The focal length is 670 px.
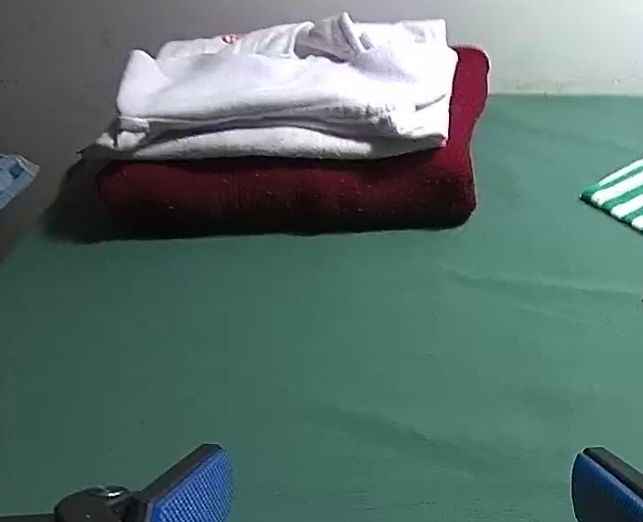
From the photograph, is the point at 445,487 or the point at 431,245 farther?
the point at 431,245

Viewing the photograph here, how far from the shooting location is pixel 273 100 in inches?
16.95

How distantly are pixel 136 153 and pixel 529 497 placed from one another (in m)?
0.335

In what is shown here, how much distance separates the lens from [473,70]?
0.523 m

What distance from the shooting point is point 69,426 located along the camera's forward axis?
34.5cm

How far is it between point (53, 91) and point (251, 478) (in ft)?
1.829

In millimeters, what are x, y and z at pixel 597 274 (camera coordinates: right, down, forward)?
(164, 7, 381)

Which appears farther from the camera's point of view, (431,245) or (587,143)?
(587,143)

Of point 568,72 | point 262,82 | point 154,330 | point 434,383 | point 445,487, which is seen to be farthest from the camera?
point 568,72

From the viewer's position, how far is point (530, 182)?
1.544 feet

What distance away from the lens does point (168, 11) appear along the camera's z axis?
62.5 cm

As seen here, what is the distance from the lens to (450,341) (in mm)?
356

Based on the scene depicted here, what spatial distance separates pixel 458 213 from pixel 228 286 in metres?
0.155

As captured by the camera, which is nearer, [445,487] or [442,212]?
[445,487]

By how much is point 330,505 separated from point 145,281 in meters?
0.219

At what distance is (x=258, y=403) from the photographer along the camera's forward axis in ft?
1.116

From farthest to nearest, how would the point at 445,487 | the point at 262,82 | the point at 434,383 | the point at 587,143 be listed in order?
the point at 587,143 > the point at 262,82 > the point at 434,383 > the point at 445,487

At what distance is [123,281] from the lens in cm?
44.6

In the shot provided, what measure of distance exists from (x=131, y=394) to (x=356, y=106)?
0.219 meters

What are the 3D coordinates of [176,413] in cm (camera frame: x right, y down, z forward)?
(-7.7, 7.8, 34.2)

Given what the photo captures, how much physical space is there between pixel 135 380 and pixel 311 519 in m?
0.140

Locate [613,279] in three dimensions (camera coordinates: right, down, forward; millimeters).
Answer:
(172, 10, 374)

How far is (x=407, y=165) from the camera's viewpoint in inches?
16.84
